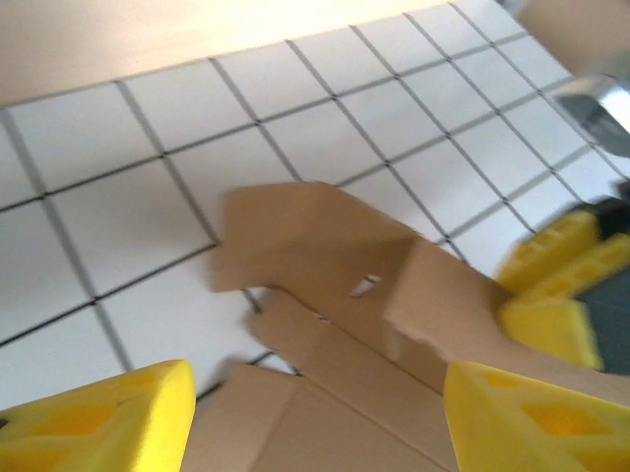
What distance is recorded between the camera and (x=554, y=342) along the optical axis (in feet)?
0.543

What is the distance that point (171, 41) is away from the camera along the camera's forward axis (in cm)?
37.6

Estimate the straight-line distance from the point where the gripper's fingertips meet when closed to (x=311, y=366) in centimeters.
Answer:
21.7

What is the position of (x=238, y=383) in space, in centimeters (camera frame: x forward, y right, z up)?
(28.3, -5.4, -10.6)

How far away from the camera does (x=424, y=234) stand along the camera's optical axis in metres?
0.384

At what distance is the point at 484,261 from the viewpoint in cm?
38.7

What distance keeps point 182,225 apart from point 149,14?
0.191m

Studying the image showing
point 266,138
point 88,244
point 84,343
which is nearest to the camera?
point 84,343

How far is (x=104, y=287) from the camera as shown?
0.290 m

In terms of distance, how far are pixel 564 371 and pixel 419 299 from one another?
3.12 inches

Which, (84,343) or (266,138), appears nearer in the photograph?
(84,343)

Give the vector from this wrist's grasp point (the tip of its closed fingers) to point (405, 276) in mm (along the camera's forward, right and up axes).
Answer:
(92, 42, 16)

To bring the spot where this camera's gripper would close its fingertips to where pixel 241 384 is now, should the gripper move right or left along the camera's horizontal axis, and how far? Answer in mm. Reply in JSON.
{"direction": "left", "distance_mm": 54}

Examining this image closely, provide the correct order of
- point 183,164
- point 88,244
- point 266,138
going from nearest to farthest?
point 88,244 → point 183,164 → point 266,138

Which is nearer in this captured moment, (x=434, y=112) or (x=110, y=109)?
(x=110, y=109)

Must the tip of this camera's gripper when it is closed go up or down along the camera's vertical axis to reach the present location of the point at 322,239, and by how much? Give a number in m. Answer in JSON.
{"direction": "up", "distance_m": 0.033}

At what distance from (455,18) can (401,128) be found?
0.266 metres

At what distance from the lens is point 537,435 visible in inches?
2.37

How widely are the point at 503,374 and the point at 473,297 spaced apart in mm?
113

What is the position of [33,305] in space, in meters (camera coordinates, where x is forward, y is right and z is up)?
(0.273, -0.198, -0.048)

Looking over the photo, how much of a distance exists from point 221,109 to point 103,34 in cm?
11.6

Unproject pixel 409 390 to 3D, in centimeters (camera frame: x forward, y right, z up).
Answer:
(31.1, 7.7, -12.2)

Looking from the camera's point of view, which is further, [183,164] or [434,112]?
[434,112]

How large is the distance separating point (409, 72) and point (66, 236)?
42.3 cm

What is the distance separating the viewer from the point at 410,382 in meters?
0.314

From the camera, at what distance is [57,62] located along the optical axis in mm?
329

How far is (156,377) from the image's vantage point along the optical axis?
0.081 meters
